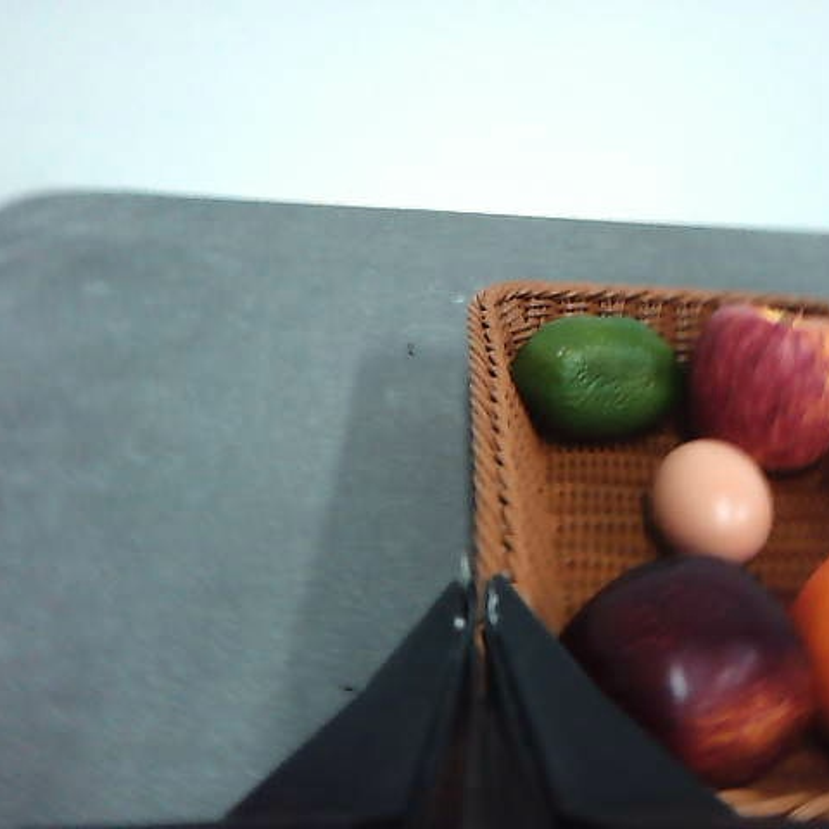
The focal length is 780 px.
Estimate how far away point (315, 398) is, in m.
0.418
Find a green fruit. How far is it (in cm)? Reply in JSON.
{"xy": [596, 373], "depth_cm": 34.7}
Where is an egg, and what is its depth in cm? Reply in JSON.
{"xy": [712, 499], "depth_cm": 28.7}
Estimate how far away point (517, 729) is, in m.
0.085
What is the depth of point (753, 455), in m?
0.345
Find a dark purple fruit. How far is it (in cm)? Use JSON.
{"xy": [696, 665], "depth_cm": 19.3}
